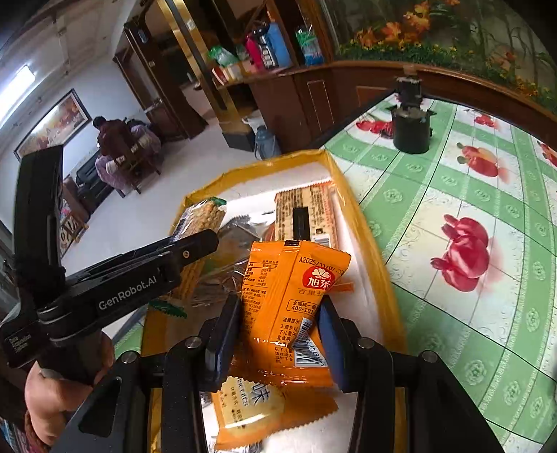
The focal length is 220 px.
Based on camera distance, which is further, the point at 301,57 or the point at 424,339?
the point at 301,57

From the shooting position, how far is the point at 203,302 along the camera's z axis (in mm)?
183

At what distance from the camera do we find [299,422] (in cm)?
8.9

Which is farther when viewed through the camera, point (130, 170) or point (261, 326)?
point (130, 170)

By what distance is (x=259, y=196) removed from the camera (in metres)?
0.25

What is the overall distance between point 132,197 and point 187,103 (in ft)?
5.80

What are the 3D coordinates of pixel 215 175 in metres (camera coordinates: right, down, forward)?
(-0.606, -0.506, 2.062)

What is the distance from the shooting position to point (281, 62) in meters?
1.24

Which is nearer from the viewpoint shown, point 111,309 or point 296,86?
point 111,309

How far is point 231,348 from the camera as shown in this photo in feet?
0.27

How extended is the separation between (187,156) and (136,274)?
9.942ft

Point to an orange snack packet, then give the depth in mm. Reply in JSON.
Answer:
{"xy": [294, 292], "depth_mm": 106}

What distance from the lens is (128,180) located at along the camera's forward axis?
249.3cm

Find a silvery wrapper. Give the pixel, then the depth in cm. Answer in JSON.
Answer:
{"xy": [229, 253], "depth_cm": 19.8}

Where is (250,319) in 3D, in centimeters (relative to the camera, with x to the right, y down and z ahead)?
(-1.4, 4.7, 10.4)

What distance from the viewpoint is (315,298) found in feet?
0.35

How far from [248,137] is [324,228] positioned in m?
2.01

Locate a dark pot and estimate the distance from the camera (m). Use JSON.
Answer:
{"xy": [411, 132], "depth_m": 0.241}

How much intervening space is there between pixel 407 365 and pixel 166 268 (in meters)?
0.12

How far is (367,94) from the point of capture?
3.400ft
